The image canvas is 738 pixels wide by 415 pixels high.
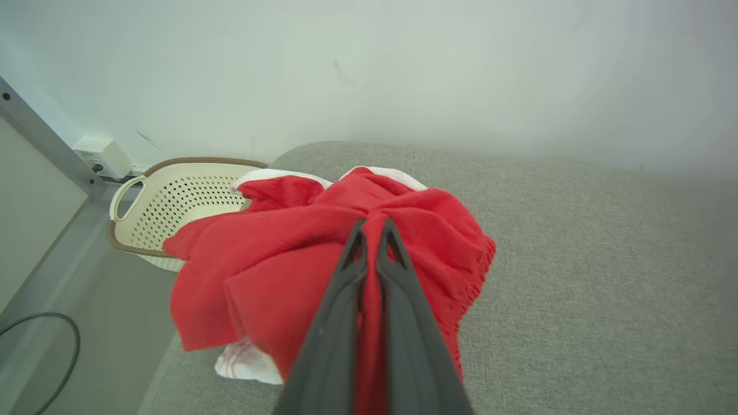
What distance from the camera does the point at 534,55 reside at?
0.33 metres

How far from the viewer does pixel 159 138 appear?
49.3cm

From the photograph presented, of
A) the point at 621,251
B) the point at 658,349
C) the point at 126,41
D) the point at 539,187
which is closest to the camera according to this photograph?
the point at 658,349

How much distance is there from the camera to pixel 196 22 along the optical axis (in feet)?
1.14

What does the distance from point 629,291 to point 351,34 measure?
0.40 metres

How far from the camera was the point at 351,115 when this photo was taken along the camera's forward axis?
17.58 inches

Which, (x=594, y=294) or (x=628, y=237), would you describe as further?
(x=628, y=237)

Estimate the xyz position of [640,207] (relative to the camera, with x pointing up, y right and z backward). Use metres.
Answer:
(0.010, 0.262, -0.257)

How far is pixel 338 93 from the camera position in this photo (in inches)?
16.49

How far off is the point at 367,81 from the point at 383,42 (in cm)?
5.7

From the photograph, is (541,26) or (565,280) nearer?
(565,280)

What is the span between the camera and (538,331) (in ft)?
0.60

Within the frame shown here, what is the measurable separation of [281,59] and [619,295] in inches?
18.05

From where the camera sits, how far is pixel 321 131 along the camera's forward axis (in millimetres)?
467

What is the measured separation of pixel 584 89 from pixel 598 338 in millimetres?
332

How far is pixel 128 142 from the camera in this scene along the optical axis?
0.50 metres

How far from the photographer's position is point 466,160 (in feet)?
0.94

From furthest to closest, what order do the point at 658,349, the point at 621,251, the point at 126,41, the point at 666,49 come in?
the point at 126,41, the point at 666,49, the point at 621,251, the point at 658,349

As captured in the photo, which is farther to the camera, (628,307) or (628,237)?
(628,237)

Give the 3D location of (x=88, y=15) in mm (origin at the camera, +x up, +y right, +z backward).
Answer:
(275, -382, -339)

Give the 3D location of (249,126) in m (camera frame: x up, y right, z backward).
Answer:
(0.158, -0.206, -0.468)

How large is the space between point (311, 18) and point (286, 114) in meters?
0.15

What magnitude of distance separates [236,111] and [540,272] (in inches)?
18.78
